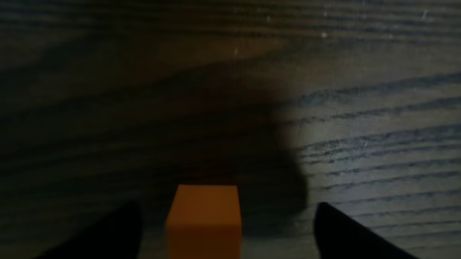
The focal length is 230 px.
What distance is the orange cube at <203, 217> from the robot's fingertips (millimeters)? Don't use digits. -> Twenty-three millimetres
